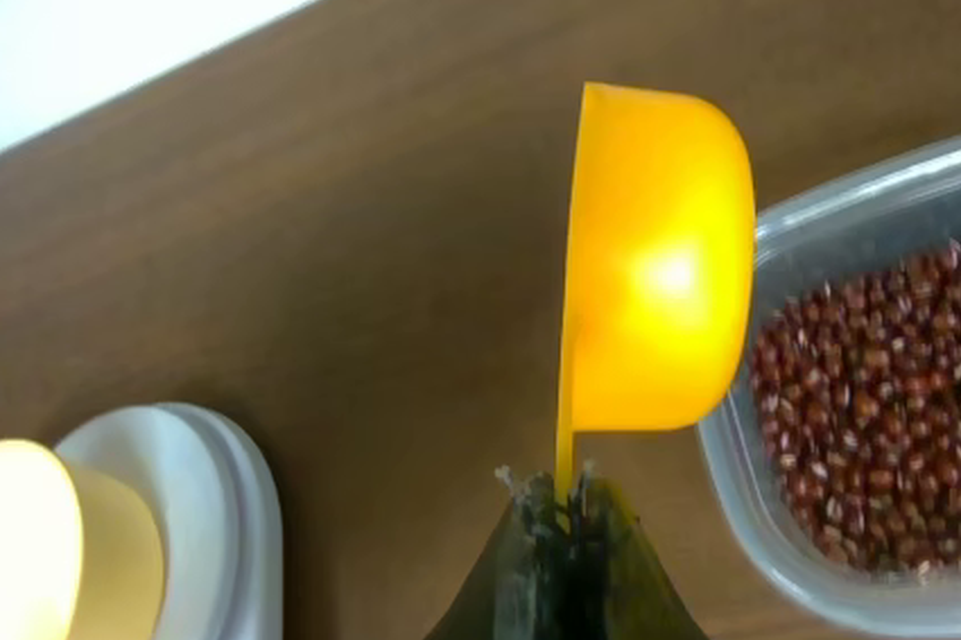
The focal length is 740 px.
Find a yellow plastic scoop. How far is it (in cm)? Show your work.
Location: (663, 213)
Opposite edges: (650, 429), (669, 94)
Size in pixels = √((669 - 650)² + (429 - 94)²) = 336 px
Real size ≈ 5.4 cm
Depth = focal length × real size / size in pixels = 740 × 5.4 / 336 = 11.9 cm
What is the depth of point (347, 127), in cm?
41.9
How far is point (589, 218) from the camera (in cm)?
10.9
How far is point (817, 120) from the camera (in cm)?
31.2
